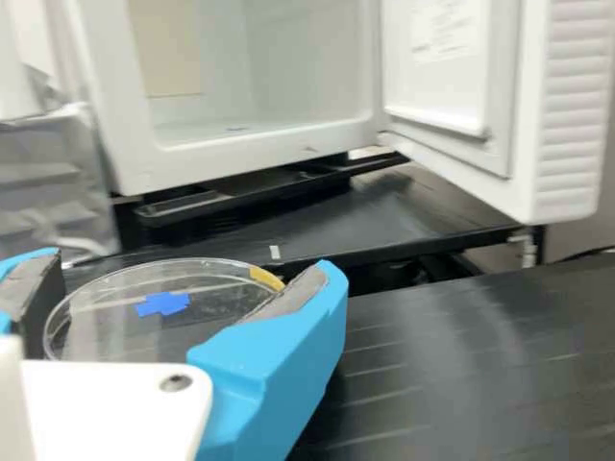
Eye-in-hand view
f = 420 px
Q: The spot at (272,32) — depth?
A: 24.8 in.
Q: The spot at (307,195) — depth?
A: 17.9 in.
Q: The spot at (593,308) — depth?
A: 7.0 in.
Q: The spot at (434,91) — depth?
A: 13.2 in.
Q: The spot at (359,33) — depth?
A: 19.6 in.
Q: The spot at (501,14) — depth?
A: 8.1 in.
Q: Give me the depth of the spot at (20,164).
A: 11.8 in.
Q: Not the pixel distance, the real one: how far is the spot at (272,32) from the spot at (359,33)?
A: 7.3 in.
